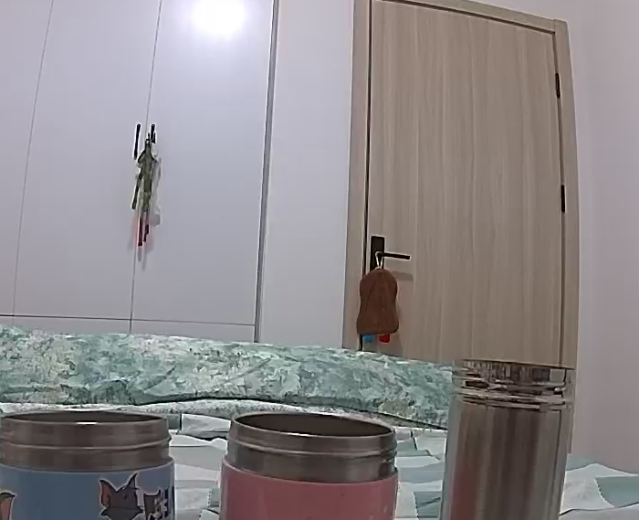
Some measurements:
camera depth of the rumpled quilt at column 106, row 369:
45.1 in
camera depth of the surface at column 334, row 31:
100.6 in
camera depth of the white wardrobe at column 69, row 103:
93.1 in
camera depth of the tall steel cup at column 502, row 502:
12.0 in
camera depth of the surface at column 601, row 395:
92.3 in
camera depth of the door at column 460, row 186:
99.8 in
